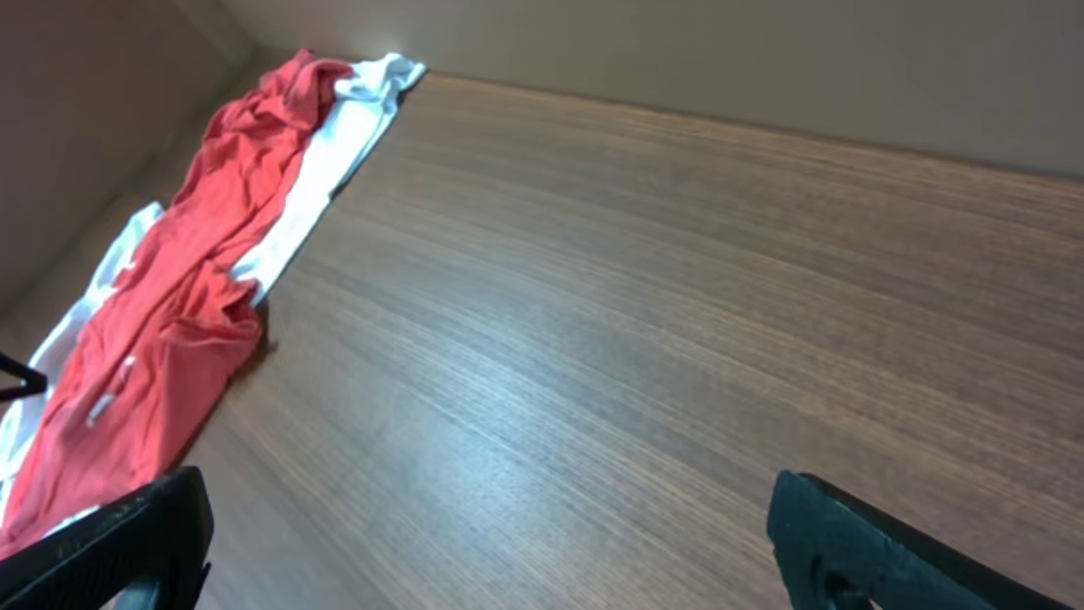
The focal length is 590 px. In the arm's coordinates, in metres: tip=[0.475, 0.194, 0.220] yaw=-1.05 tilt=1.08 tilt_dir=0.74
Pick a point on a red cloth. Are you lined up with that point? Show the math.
Red cloth: at (168, 340)
Where the gripper would land, going straight down: below the image
Gap right in the image: about -0.358 m
Gap up in the image: about 0.196 m
Image right, in the arm's axes = (cos(yaw), sin(yaw)) = (cos(-1.05), sin(-1.05)) = (0.498, -0.867)
Image up, in the arm's axes = (-sin(yaw), cos(yaw)) = (0.867, 0.498)
Move = gap right * image right + gap up * image up = -0.358 * (0.498, -0.867) + 0.196 * (0.867, 0.498) = (-0.008, 0.408) m
Goal = tip + move = (0.475, 0.194) + (-0.008, 0.408) = (0.467, 0.602) m
Distance to move = sqrt((-0.008)^2 + 0.408^2) = 0.408 m
Lined up (within 0.02 m)? 0.408 >= 0.02, so no
